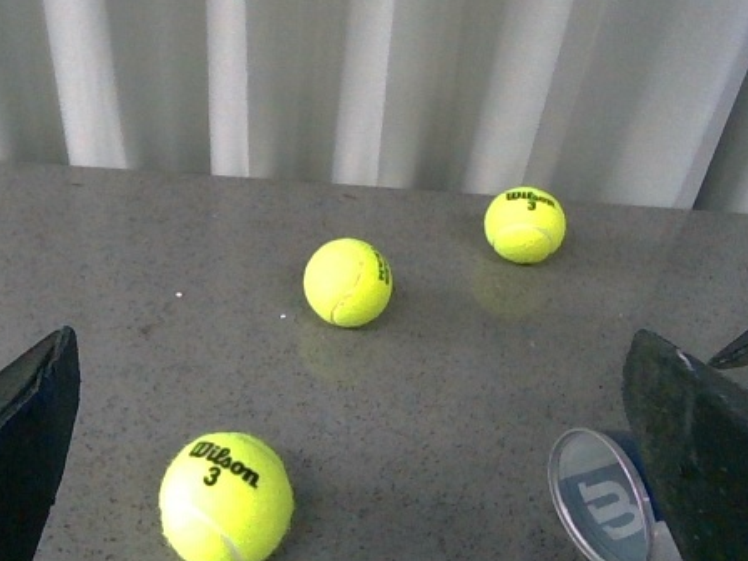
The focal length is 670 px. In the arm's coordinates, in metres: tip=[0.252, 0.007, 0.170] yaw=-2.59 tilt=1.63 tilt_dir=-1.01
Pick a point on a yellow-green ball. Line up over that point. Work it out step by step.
Yellow-green ball: at (224, 491)
Spot straight below the gripper: below the image
Gap right in the image ≈ -0.033 m
Gap up in the image ≈ 0.145 m
Image right, in the arm's axes = (cos(yaw), sin(yaw)) = (cos(-2.59), sin(-2.59)) = (-0.852, -0.524)
Image up, in the arm's axes = (-sin(yaw), cos(yaw)) = (0.524, -0.852)
Move = gap right × image right + gap up × image up = -0.033 × (-0.852, -0.524) + 0.145 × (0.524, -0.852) = (0.104, -0.106) m
Target = tip + move = (0.252, 0.007) + (0.104, -0.106) = (0.356, -0.099) m
Length of the move = √(0.104² + (-0.106)²) = 0.148 m
Already lined up (within 0.02 m)? 0.148 ≥ 0.02, so no
